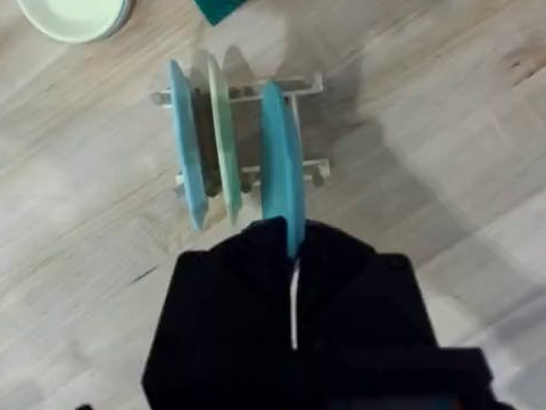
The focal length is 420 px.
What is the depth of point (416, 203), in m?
0.363
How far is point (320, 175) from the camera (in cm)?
34.9
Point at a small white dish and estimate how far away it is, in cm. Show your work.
Location: (73, 21)
Edges: (30, 21), (124, 21)
Apparent size = 124 - 30 = 94 px
Physical size ~ 6.7 cm
Distance = focal length * physical size / apparent size = 420 * 6.7 / 94 = 29.9 cm
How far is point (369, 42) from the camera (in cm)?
33.3
